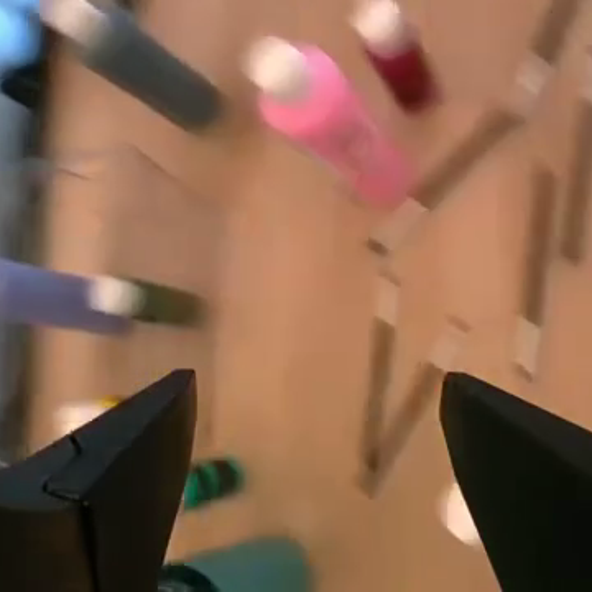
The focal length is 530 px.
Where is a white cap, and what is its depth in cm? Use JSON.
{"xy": [275, 64], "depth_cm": 27.6}
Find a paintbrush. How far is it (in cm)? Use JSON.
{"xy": [543, 191], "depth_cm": 35.5}
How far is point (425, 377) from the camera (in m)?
0.38
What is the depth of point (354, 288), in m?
0.41
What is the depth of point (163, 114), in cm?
46.8
